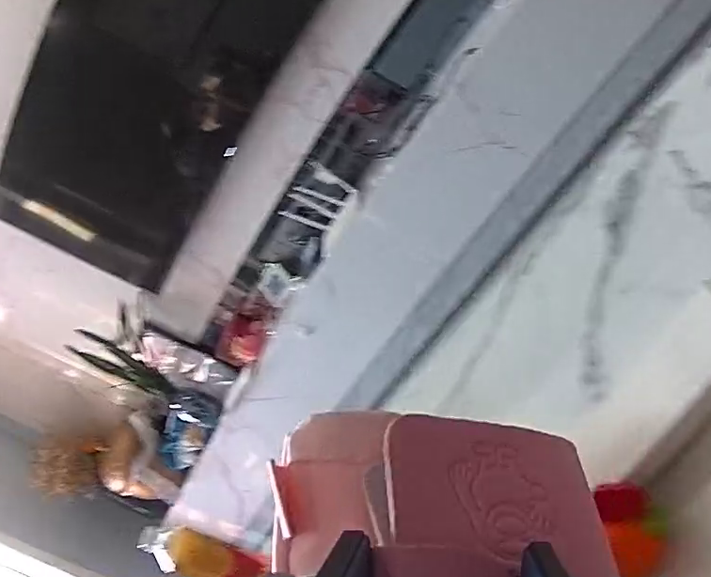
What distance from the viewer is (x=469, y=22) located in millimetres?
1845

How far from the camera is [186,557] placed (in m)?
0.82

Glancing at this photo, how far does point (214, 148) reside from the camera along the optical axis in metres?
2.02

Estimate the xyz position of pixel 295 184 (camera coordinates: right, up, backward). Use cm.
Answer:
(-18.6, 31.9, -214.8)

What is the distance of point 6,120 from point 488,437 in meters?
2.31

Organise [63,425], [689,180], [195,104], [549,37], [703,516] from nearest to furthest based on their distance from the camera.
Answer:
[703,516]
[689,180]
[549,37]
[195,104]
[63,425]

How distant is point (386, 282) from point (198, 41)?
0.88m

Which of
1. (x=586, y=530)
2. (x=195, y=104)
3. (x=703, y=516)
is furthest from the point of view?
(x=195, y=104)

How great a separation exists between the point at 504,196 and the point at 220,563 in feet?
4.32

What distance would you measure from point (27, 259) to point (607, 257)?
229.0 centimetres

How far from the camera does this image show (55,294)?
243.0cm

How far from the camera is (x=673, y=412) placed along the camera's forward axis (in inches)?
13.28

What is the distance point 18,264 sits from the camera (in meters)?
2.36

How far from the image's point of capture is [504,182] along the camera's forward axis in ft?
6.02

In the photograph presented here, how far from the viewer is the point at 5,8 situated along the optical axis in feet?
6.08

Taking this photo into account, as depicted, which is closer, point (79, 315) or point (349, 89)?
point (349, 89)

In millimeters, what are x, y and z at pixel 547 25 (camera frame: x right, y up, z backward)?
(445, 653, -1595)

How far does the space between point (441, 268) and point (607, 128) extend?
0.65m

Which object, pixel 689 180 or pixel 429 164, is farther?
pixel 429 164

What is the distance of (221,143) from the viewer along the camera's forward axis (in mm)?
2007

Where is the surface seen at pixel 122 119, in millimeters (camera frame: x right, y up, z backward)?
(-689, 506, -1963)

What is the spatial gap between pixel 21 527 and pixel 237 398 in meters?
1.24

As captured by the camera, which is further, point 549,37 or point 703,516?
point 549,37
